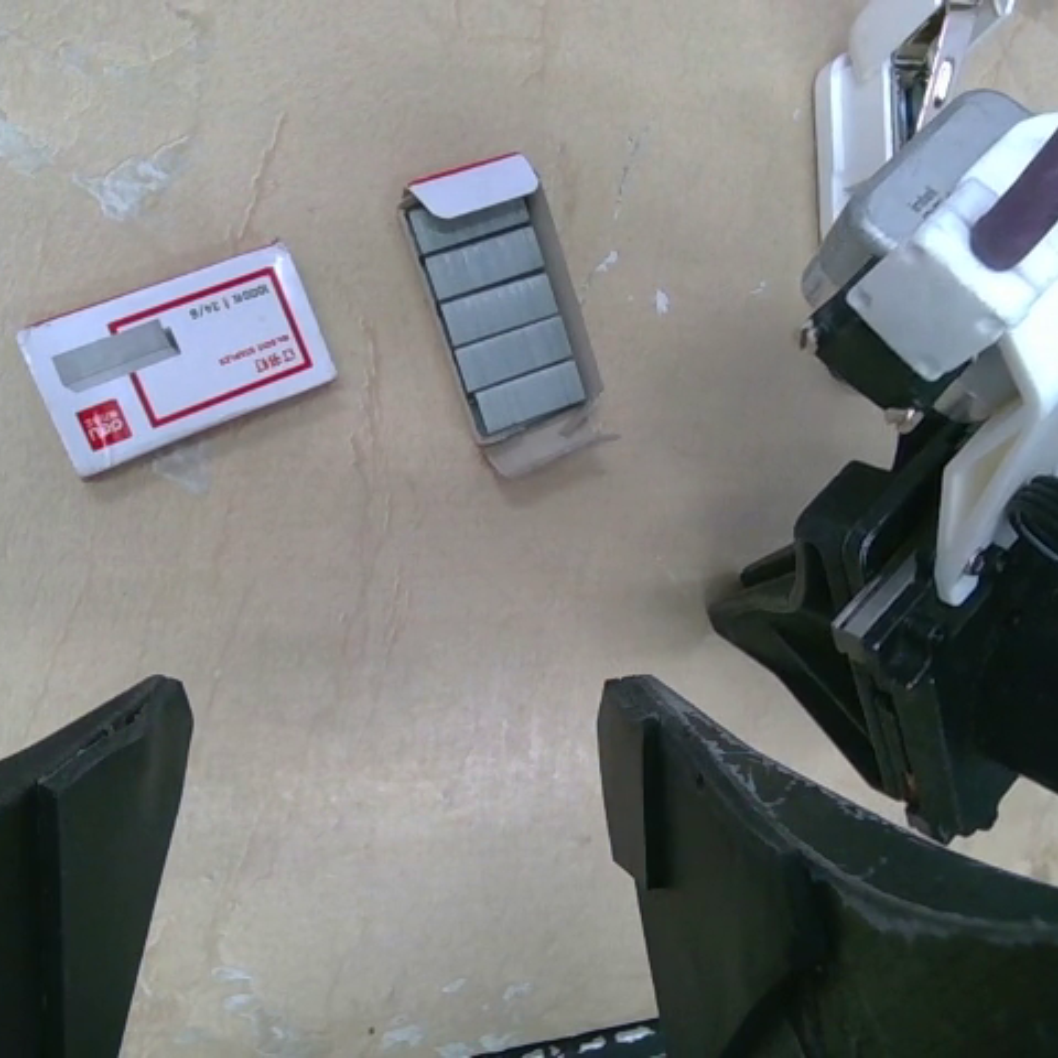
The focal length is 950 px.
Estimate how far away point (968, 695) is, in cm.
18.9
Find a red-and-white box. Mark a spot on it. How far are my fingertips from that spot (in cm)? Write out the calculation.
Where the fingertips would meet: at (405, 698), depth ≈ 14.8 cm
Red-and-white box: at (164, 362), depth ≈ 22.9 cm
Ahead = object depth - fingertip depth = 22.9 - 14.8 = 8.1 cm
Right of the fingertips ≈ -6.3 cm
Down from the fingertips ≈ -6.7 cm
Straight-line distance = √(ahead² + right² + down²) = √(8.1² + (-6.3)² + (-6.7)²) = 12.3 cm
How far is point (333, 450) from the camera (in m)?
0.261
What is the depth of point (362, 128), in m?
0.258
